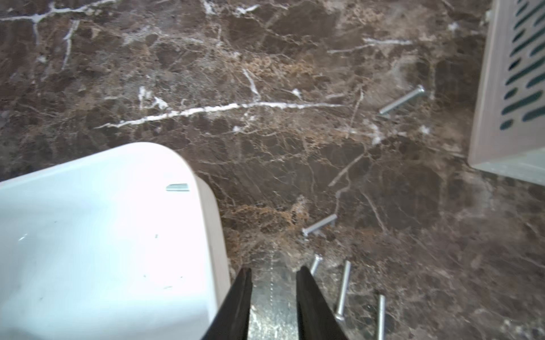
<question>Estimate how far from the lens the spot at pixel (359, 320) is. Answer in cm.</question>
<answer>approximately 15.8 cm</answer>
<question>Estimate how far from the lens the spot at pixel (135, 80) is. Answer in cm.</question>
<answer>approximately 22.8 cm</answer>
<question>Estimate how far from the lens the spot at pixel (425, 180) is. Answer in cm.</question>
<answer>approximately 16.9 cm</answer>
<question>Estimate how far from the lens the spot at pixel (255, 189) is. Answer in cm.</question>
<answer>approximately 18.7 cm</answer>
